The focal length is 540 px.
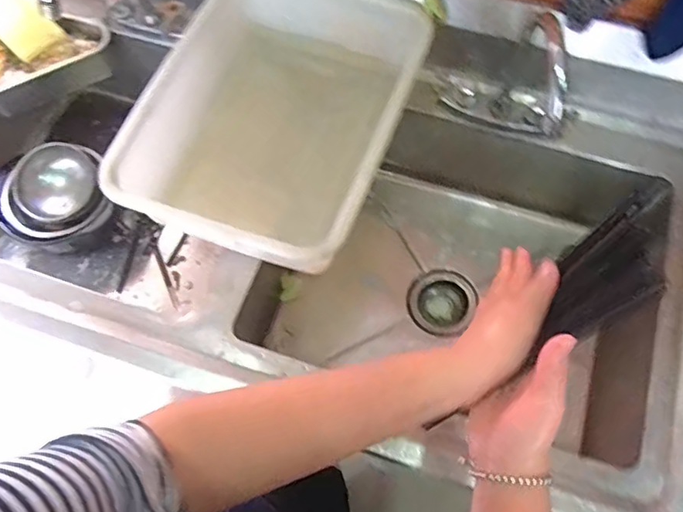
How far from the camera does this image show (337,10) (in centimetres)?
77.2

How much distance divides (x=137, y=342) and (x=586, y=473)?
1.764 ft

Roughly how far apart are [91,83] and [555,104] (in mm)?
709

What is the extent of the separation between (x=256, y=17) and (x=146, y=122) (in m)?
0.224

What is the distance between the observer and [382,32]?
0.784 metres

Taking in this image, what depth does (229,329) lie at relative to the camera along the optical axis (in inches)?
26.04

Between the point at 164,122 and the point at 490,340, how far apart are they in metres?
0.486

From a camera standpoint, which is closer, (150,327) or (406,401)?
(406,401)

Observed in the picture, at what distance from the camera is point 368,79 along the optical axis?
780mm

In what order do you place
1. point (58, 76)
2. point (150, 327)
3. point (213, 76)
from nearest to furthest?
point (150, 327), point (213, 76), point (58, 76)

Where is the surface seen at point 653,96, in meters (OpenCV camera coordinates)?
(0.473, -0.242, 0.817)

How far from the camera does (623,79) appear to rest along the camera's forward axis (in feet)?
2.697

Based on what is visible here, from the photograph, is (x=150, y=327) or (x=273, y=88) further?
(x=273, y=88)

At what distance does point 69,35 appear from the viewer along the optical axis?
2.757 feet

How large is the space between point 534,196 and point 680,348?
35.7 centimetres

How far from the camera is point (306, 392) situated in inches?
14.04

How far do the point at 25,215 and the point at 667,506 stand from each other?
918 millimetres

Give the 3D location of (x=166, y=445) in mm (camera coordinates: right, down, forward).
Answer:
(-106, 116, 330)

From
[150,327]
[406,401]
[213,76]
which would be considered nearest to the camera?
[406,401]

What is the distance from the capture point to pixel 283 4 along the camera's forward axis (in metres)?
0.753

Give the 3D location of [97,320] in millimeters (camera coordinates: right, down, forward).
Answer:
(-295, 79, 663)

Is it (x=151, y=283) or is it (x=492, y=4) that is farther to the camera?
(x=151, y=283)

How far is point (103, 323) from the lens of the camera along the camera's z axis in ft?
2.170
